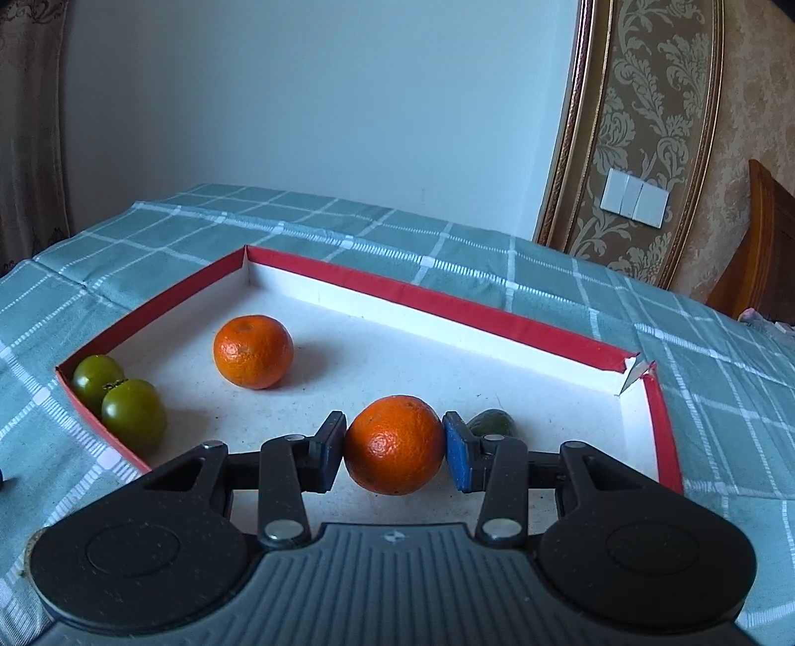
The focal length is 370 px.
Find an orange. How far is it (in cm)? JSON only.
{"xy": [393, 449], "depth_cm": 11.5}
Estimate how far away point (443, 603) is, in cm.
4.1
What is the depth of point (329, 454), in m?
0.099
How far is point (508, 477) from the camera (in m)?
0.073
